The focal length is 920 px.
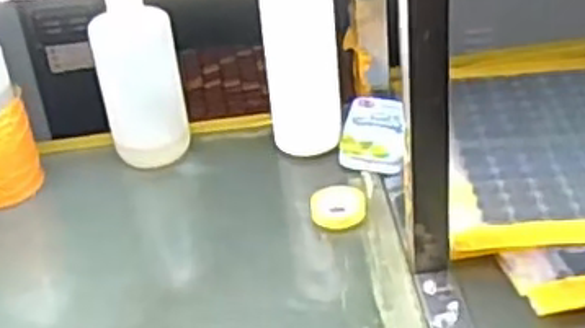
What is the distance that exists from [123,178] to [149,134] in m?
0.059

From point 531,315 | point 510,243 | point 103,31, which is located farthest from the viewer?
point 103,31

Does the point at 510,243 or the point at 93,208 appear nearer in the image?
the point at 510,243

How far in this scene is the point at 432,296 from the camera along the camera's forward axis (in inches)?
27.16

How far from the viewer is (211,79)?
1.483m

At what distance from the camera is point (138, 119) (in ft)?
2.835

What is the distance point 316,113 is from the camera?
85.9 centimetres

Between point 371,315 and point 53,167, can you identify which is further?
point 53,167

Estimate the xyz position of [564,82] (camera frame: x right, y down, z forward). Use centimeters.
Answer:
(28.2, -8.5, 94.9)

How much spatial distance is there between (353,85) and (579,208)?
0.271m

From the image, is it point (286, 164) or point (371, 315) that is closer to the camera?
point (371, 315)

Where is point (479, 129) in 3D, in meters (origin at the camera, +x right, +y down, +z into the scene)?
(0.179, -0.033, 0.878)

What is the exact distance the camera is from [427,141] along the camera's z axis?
25.76 inches

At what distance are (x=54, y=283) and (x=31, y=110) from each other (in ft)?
0.574

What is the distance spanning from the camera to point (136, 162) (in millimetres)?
878

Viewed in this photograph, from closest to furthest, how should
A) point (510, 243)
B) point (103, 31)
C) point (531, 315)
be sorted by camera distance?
point (531, 315) → point (510, 243) → point (103, 31)

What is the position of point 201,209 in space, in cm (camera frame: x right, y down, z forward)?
(-8.8, 4.5, 90.6)

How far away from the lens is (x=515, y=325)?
0.650m

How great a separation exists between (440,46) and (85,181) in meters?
0.413

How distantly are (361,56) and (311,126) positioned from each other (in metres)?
0.097

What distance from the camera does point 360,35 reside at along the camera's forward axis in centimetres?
90.3

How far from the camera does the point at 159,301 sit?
0.745m

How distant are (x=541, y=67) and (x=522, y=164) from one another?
0.672 feet
